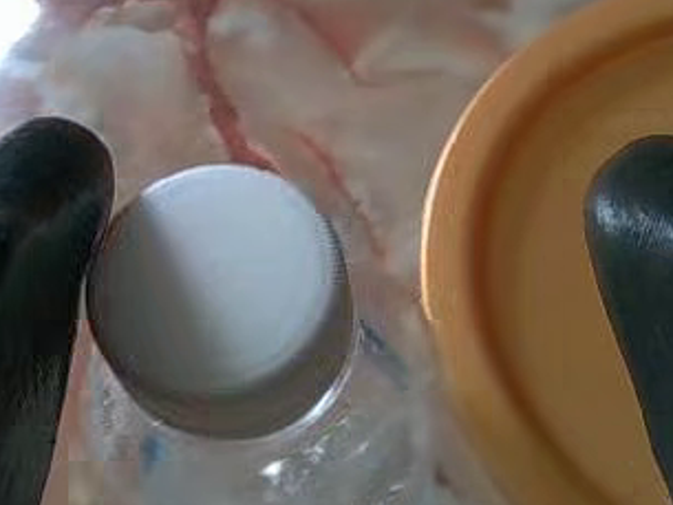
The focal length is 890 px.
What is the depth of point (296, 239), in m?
0.098
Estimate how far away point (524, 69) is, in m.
0.189
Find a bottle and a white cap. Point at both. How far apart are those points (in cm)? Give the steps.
Bottle: at (259, 417), depth ≈ 9.4 cm
White cap: at (219, 281), depth ≈ 9.6 cm
Offset across the image ≈ 1.5 cm
Depth offset = 9.6 − 9.4 = 0.2 cm
Straight-line distance = √(offset across the image² + depth offset²) = √(1.5² + 0.2²) = 1.5 cm
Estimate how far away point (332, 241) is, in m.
0.099
